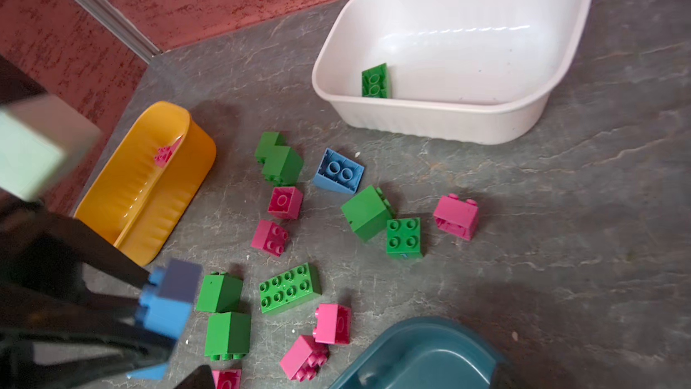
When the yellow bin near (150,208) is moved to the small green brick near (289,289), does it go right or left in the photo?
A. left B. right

B

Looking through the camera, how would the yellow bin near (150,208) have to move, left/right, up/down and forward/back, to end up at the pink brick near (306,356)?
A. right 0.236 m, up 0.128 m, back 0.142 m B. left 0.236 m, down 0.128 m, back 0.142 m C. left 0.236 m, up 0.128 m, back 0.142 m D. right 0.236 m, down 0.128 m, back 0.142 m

D

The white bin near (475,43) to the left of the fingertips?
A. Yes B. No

B

